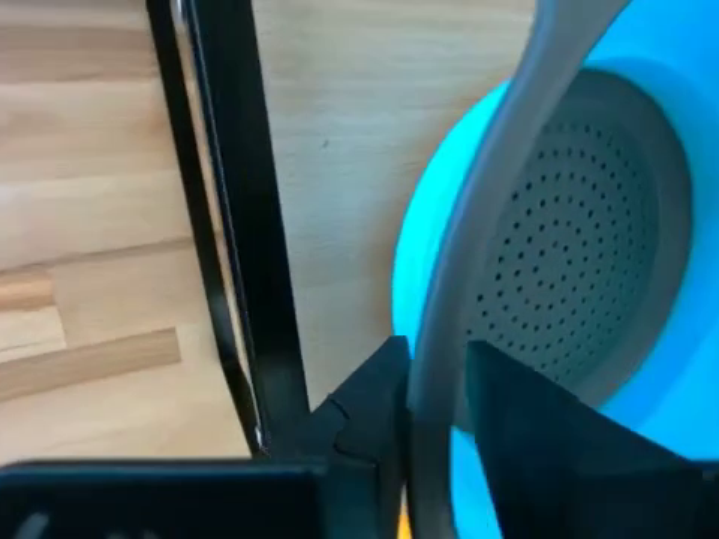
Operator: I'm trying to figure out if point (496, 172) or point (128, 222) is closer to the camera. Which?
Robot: Should be point (496, 172).
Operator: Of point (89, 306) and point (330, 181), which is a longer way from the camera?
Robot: That would be point (89, 306).
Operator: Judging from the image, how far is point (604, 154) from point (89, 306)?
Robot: It comes to 257 millimeters.
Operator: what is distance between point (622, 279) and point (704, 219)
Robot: Approximately 41 millimeters.
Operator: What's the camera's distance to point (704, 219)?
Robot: I'd estimate 185 millimeters.
